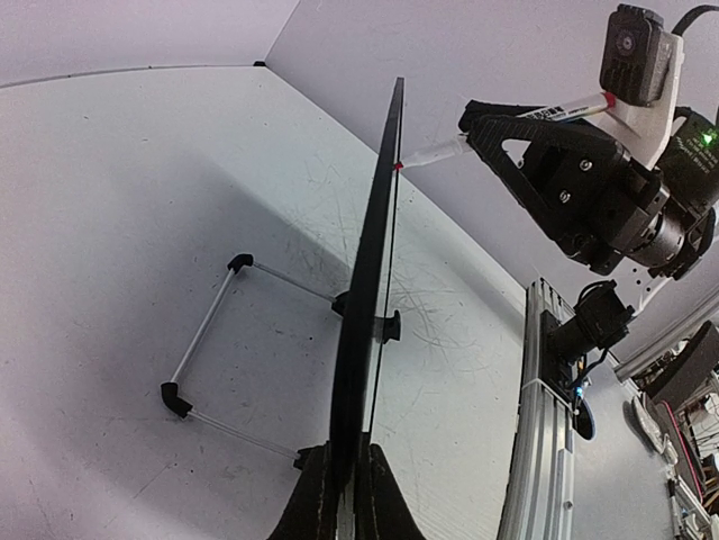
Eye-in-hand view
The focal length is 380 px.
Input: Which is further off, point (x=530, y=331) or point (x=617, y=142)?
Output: point (x=530, y=331)
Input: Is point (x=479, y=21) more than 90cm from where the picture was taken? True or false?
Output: false
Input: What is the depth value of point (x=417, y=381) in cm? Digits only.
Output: 36.8
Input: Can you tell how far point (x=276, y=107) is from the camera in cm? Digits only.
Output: 62.2
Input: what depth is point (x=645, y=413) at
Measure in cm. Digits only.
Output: 58.9
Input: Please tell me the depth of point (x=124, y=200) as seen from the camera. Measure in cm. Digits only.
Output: 30.7
